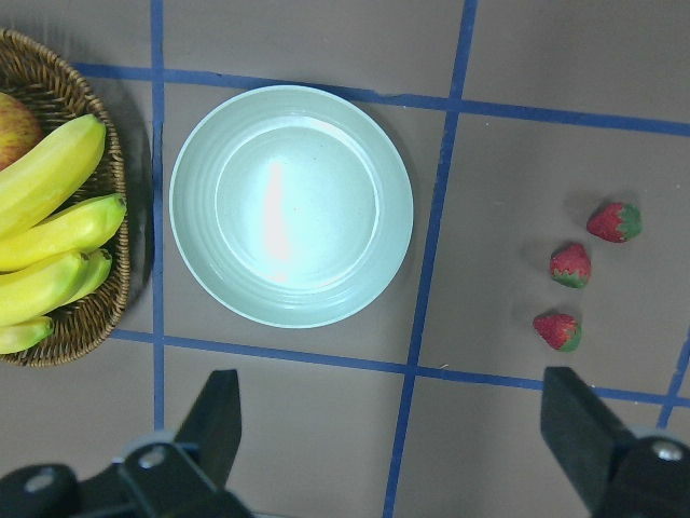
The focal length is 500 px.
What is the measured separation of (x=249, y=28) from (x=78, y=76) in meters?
0.131

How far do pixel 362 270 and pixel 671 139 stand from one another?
26.5 centimetres

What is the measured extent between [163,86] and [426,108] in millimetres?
212

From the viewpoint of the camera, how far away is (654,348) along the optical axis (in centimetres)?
44.8

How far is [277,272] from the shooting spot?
43.8 cm

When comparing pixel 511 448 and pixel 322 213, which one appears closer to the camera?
pixel 322 213

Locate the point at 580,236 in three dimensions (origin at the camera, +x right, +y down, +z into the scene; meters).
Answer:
(0.190, -0.017, 0.422)

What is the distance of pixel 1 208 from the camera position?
352 mm

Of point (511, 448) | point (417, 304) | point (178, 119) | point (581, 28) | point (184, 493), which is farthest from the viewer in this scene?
point (511, 448)

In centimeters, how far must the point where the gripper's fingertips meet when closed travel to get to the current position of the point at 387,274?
25.9

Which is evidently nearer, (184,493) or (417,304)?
(184,493)

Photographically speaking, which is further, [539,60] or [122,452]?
[122,452]

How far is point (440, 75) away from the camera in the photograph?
1.279 feet

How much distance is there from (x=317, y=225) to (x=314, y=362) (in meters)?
0.133

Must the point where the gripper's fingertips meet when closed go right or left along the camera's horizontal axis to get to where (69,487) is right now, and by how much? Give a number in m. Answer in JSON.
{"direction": "left", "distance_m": 0.065}

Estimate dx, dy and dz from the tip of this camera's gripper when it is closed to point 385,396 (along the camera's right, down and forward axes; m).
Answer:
(0.018, 0.093, 0.318)

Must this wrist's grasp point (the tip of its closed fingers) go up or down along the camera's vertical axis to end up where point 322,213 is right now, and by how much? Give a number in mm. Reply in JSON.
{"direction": "up", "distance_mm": 76}

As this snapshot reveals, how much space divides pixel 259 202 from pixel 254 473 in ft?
0.926

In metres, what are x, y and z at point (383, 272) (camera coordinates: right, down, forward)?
(0.024, 0.012, 0.418)

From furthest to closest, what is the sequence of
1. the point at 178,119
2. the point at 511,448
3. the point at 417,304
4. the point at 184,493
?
the point at 511,448 > the point at 417,304 > the point at 178,119 > the point at 184,493

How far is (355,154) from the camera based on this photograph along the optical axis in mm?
402

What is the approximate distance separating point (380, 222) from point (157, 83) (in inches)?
8.31

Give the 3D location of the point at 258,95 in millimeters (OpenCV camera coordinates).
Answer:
(-72, -122, 379)

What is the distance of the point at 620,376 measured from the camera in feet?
1.503

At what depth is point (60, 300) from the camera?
14.94 inches

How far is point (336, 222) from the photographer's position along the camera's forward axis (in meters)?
0.422

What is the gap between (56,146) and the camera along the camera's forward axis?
35.4cm
